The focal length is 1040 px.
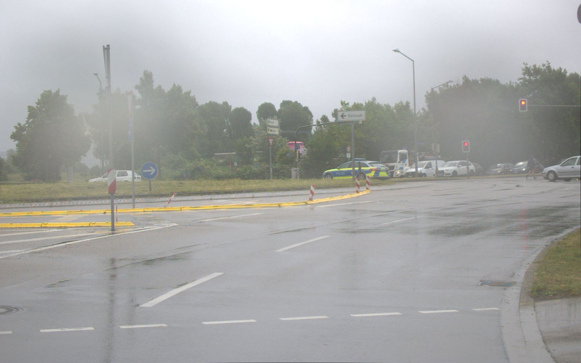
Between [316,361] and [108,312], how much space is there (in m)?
13.5

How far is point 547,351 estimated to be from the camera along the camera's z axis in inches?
325

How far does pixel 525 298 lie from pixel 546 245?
6190 millimetres

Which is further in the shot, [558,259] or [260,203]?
[260,203]

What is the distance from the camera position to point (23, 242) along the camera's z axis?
59.4ft

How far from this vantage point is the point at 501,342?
854cm

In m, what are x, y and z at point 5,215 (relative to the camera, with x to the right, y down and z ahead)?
(-7.13, 0.95, 26.17)

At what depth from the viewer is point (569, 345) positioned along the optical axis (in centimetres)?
846

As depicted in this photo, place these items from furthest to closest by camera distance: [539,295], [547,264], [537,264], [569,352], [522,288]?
[537,264] > [547,264] > [522,288] > [539,295] > [569,352]

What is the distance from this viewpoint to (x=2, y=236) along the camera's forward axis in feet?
63.7

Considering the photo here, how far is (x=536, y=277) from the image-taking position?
39.8 ft

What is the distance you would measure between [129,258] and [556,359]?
1396cm

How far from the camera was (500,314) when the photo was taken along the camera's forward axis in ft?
33.4

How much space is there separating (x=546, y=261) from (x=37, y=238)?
9.36 meters

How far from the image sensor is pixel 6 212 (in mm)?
25945

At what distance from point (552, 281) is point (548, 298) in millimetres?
872

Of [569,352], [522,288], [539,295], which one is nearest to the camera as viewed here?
[569,352]

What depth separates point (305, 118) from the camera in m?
45.9

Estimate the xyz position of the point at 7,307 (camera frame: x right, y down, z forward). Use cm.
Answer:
(-279, 128, 1030)

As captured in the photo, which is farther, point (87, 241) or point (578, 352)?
point (87, 241)

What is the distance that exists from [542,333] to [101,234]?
1251 centimetres

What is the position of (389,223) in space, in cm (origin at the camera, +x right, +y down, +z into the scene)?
(445, 197, 4553)

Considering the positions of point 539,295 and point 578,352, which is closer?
point 578,352
